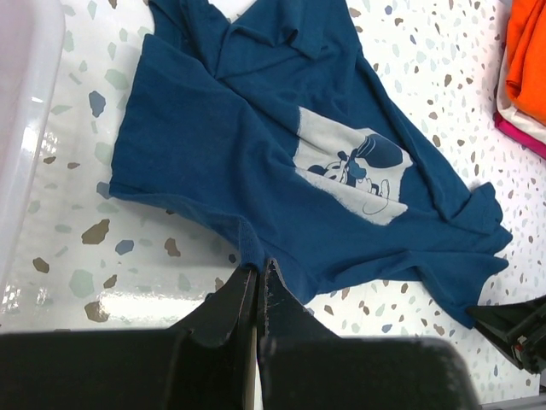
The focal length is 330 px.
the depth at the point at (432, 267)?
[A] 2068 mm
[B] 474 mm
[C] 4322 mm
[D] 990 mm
B
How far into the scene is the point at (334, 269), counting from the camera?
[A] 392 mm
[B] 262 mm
A
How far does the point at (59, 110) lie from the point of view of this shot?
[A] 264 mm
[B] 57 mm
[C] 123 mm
A
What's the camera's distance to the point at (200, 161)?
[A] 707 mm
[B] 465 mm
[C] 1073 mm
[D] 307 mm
D
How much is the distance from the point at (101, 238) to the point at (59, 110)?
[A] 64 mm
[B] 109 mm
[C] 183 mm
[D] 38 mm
B
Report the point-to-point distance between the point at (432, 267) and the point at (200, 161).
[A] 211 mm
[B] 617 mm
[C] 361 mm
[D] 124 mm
C
